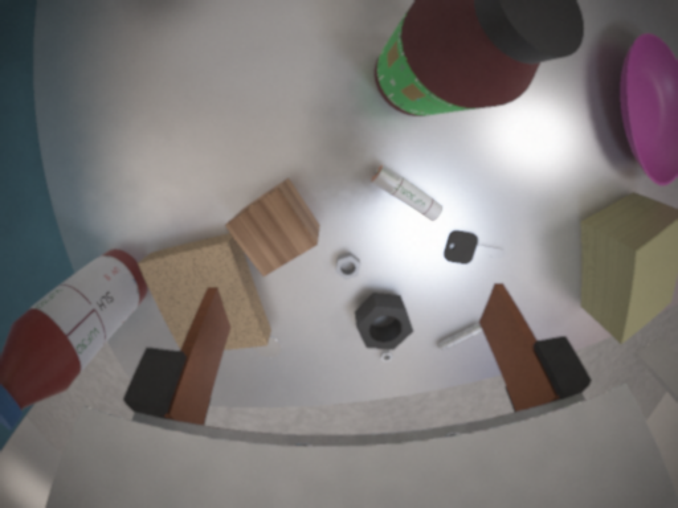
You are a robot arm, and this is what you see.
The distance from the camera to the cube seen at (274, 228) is 16 centimeters.
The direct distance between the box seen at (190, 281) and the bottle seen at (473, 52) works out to 21 centimeters.
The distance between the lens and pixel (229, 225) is 16 centimeters.
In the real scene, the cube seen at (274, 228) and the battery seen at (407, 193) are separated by 8 centimeters, point to point.
